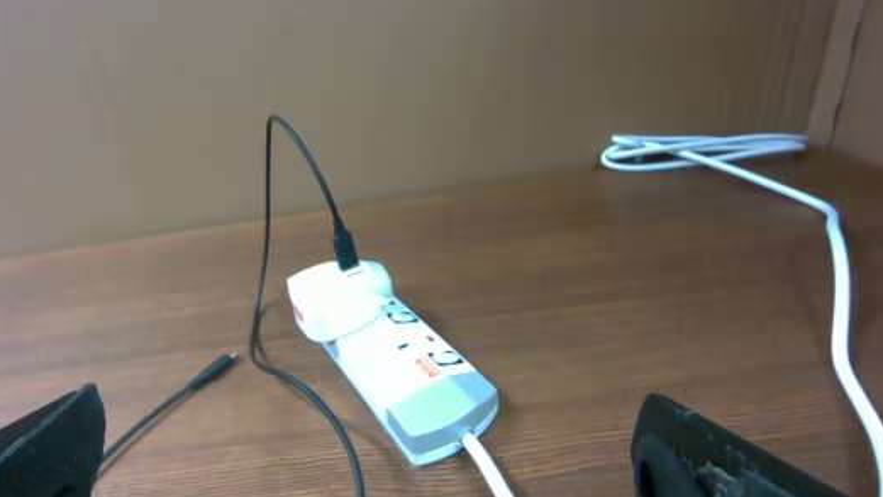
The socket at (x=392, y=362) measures 6.5 centimetres across.
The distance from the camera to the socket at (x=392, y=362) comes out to 34.7 centimetres.
